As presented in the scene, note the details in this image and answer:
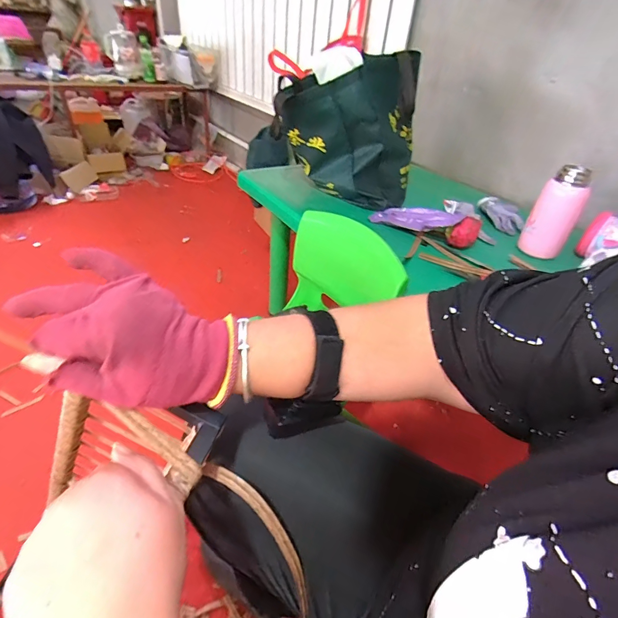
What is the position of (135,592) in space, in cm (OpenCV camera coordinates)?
(-8.1, 13.2, 17.2)

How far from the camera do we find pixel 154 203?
205.9 centimetres

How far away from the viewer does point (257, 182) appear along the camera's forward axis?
3.158ft

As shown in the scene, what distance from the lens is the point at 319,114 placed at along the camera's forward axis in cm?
77.6

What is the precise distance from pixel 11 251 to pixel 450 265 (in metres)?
1.766

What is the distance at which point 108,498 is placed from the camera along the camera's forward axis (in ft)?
0.649

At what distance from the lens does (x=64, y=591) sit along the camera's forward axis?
0.173m

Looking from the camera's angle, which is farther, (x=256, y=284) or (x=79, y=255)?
(x=256, y=284)

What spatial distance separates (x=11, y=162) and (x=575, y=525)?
218.9 cm

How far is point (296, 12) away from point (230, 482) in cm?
177.1

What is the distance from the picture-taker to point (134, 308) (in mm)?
248

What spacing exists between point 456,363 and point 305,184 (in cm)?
76.1

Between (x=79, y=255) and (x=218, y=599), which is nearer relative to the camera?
(x=79, y=255)

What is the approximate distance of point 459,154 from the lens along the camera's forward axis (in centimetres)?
102.4

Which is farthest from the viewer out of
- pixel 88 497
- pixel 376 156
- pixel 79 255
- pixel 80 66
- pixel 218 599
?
pixel 80 66

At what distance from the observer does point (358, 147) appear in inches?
31.27

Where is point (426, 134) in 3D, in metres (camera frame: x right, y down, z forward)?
(0.328, -0.487, 1.024)

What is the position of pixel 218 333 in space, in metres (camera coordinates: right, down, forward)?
(-0.070, 0.019, 0.283)

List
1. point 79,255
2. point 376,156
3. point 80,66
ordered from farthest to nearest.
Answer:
point 80,66 > point 376,156 > point 79,255

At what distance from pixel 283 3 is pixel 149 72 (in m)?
1.028

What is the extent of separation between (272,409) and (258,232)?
1455 millimetres

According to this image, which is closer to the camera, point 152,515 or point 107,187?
point 152,515

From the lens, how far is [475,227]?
685mm
